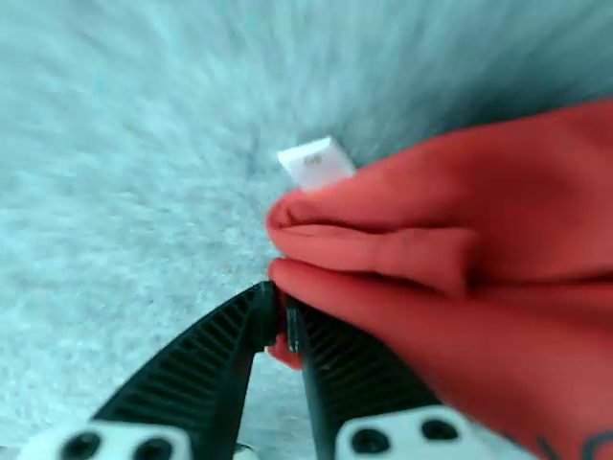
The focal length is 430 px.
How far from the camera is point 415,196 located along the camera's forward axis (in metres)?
0.108

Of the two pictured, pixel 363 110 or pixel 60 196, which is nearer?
pixel 363 110

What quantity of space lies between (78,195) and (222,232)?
4.4cm

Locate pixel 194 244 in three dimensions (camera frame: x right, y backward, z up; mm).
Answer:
(-33, -141, -6)

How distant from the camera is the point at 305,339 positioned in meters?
0.111

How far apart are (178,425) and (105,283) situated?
0.090 meters

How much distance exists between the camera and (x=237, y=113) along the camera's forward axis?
111 mm

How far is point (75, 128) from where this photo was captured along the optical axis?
4.58 inches

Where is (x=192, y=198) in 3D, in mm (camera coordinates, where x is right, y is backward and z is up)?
(-31, -129, 8)

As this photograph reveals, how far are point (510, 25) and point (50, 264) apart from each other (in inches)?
6.10

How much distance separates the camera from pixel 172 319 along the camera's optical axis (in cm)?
16.8

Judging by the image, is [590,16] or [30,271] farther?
[30,271]

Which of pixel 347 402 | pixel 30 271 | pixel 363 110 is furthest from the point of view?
pixel 30 271

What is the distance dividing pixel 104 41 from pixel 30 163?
4.7 cm

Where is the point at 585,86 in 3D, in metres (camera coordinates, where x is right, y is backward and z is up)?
(0.067, -0.101, 0.032)

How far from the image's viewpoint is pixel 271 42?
99 millimetres

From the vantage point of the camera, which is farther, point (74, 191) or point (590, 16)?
point (74, 191)

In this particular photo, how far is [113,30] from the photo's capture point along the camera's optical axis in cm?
9.9

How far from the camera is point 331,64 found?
102 mm

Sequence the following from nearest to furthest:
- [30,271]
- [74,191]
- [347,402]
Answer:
[347,402], [74,191], [30,271]

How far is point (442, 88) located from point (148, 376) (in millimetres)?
93

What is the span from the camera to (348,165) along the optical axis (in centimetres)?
11.6

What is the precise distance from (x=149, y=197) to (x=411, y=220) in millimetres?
76
